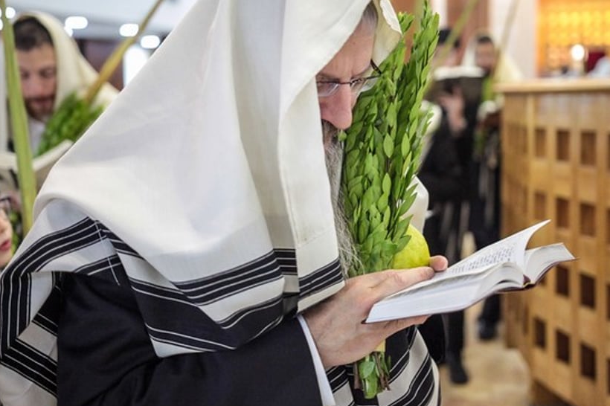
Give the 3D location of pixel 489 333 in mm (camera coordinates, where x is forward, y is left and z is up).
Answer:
(4405, -1189, -836)

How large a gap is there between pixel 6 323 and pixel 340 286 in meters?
0.52

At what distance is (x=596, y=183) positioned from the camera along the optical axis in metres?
2.54

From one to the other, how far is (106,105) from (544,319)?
2.09 meters

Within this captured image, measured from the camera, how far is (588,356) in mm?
2709

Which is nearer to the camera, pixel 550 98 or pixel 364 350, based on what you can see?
pixel 364 350

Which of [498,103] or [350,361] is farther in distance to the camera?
[498,103]

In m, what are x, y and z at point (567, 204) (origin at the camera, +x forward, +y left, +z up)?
(2.80, -1.09, 0.00)

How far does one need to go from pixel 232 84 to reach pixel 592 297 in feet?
7.24

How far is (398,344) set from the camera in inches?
49.0

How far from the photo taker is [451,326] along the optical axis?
364 centimetres

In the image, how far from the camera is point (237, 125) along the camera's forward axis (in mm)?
940

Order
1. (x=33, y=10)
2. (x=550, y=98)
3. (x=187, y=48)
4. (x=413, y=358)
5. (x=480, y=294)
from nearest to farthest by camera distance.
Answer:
(x=480, y=294), (x=187, y=48), (x=413, y=358), (x=550, y=98), (x=33, y=10)

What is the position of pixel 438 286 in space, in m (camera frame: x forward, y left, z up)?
(0.93, -0.18, -0.11)

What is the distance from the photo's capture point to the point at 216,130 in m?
0.95

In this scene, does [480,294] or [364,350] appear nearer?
[480,294]

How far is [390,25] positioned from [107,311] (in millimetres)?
654

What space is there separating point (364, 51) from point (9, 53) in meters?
1.03

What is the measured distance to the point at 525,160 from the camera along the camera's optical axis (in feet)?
10.5

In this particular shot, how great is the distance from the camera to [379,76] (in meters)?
1.19

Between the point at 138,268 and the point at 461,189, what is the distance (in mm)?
3206

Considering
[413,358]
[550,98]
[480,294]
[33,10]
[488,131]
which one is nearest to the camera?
[480,294]

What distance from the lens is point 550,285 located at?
9.59ft
